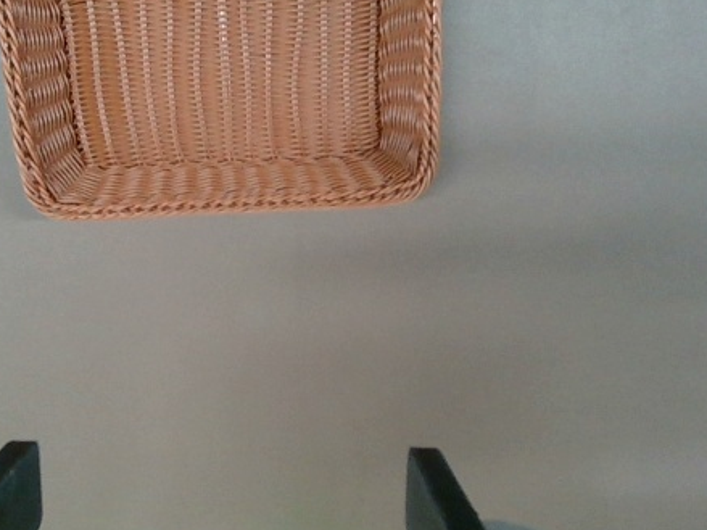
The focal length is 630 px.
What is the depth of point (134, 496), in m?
0.656
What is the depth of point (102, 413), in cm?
63.0
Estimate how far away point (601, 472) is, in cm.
67.6
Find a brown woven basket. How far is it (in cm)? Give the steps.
Location: (229, 49)
Opposite edges: (3, 59), (440, 41)
Size in the image = sqrt((440 - 3)**2 + (59 - 41)**2) = 437 px
Actual size ~ 34.7 cm
Distance from the camera = focal length * actual size / size in the image = 630 * 34.7 / 437 = 50.0 cm
